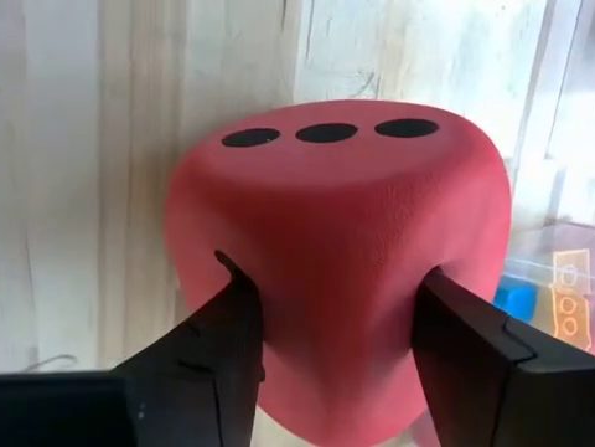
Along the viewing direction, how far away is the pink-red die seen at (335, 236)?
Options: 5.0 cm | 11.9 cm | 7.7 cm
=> 7.7 cm
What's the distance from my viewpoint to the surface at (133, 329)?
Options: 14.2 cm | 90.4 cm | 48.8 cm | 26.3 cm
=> 14.2 cm
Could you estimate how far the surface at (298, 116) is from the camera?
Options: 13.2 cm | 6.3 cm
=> 13.2 cm
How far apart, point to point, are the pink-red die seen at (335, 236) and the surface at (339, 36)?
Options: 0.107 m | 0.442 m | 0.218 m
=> 0.107 m
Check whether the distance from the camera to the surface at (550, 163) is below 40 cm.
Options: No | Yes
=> Yes
